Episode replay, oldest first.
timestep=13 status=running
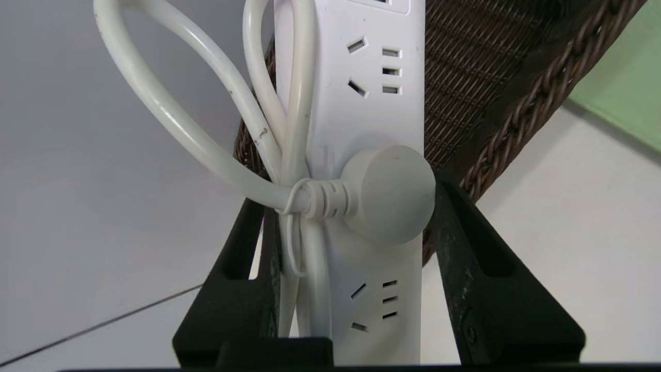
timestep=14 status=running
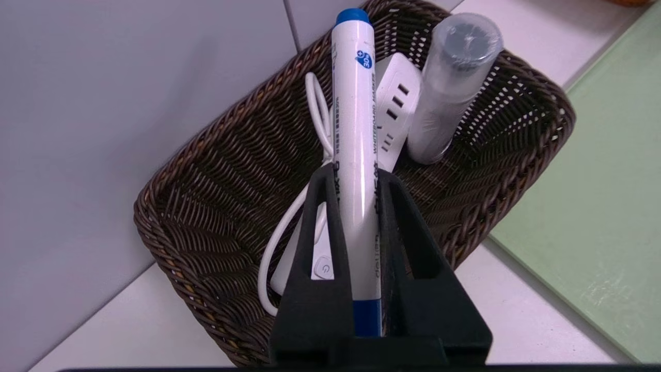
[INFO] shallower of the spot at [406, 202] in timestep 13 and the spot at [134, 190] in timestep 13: The spot at [406, 202] in timestep 13.
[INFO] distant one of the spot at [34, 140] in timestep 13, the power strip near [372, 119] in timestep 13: The spot at [34, 140] in timestep 13.
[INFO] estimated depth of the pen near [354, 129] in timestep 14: 0.13 m.
